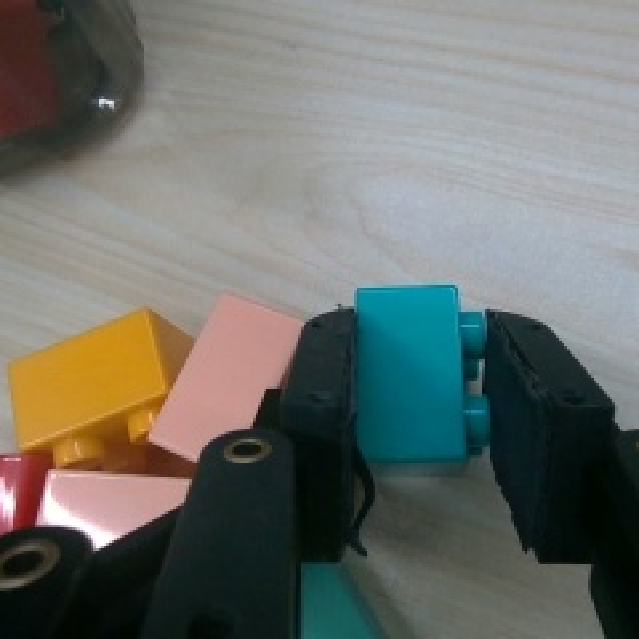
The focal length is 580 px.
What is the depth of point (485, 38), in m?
0.165
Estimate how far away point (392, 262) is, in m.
0.146
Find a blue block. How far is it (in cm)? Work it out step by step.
Position in the image: (422, 419)
Edge pixels: (420, 288), (423, 461)
Apparent size = √((423 - 420)² + (461 - 288)²) = 173 px
Real size ≈ 2.9 cm
Distance = focal length × real size / apparent size = 580 × 2.9 / 173 = 9.7 cm
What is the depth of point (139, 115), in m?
0.174
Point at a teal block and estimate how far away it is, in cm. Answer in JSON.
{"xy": [336, 611], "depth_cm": 10.6}
